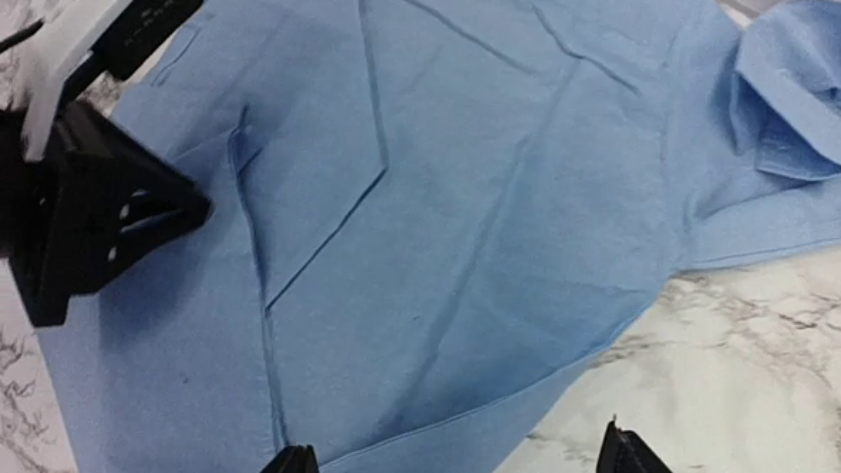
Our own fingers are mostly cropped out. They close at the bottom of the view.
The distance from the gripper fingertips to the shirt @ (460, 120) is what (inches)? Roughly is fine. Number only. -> 9
